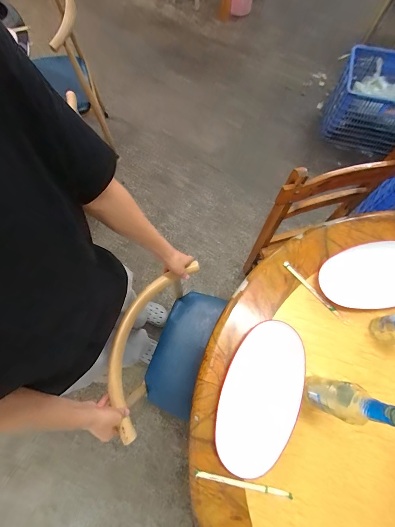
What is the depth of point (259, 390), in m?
0.616
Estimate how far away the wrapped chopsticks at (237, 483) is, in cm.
58.2
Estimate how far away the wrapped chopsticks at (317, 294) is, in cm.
71.9
